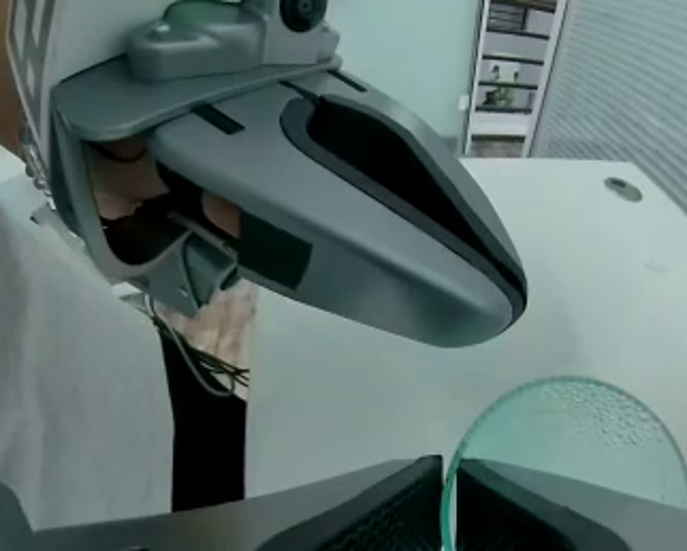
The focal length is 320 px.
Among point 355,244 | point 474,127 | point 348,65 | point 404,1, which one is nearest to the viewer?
point 355,244

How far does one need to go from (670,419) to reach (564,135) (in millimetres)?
889

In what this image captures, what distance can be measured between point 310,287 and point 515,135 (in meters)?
2.268

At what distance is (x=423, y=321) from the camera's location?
0.293 ft

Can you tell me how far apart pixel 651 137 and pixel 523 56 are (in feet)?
5.475

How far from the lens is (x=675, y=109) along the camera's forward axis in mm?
357

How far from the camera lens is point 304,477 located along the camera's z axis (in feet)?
0.707

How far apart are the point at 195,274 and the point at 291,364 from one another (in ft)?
0.519

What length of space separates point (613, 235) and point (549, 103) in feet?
2.471

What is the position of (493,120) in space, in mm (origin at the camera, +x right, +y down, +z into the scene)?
(961, -1089, 1909)

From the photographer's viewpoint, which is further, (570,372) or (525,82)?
(525,82)

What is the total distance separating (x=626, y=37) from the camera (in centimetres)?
43.6

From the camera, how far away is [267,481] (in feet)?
0.715

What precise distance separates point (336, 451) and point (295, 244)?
0.645 feet

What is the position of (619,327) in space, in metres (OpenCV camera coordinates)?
(0.267, 0.051, 0.234)

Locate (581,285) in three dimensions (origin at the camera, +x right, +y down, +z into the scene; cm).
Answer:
(24.8, 0.8, 27.5)

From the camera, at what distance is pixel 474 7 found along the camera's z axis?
50.05 inches

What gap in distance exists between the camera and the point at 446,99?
5.406 ft

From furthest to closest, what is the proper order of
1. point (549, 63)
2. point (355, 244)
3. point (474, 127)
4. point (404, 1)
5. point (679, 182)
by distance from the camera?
point (474, 127)
point (404, 1)
point (549, 63)
point (679, 182)
point (355, 244)

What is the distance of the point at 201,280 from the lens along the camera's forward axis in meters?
0.142

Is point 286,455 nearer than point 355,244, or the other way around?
point 355,244

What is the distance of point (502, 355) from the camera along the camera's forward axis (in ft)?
0.813

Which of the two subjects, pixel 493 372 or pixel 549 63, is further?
pixel 549 63
